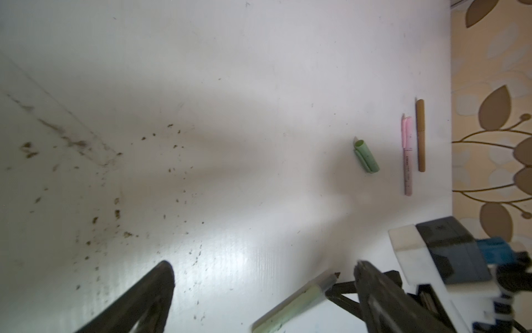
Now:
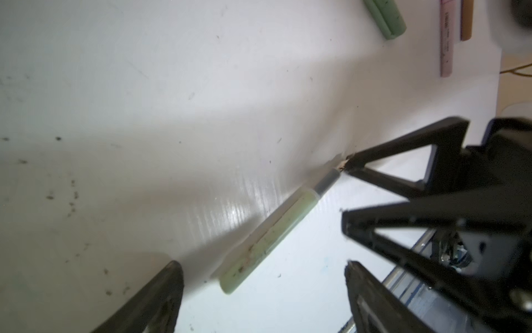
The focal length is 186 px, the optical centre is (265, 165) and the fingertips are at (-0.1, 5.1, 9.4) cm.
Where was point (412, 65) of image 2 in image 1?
[384, 188]
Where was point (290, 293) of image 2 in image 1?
out of view
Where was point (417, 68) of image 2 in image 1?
[388, 190]
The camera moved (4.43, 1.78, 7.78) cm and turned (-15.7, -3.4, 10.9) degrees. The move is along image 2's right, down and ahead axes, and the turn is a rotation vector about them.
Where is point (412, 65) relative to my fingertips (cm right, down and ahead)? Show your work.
In image 1: (384, 188)
Lens distortion: small, but non-square pixels can throw off triangulation
Depth by eye ~ 20.1 cm
Right of the camera ~ 15.9 cm
Down from the camera ~ -10.1 cm
Offset = (right, down, depth) - fingertips = (15.9, -10.1, 20.1) - (-0.1, 5.1, 9.4) = (16.0, -15.2, 10.7) cm
Between the fingers? no
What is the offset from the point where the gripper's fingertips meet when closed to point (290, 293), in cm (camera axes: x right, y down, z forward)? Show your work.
In image 1: out of view, so can't triangulate
Depth by eye ~ 14.5 cm
Right of the camera ~ 1.9 cm
Down from the camera ~ 9.4 cm
Offset = (right, down, depth) - fingertips = (1.9, 9.4, 14.5) - (-0.1, 5.1, 9.4) = (2.0, 4.3, 5.1) cm
Between the fingers? no
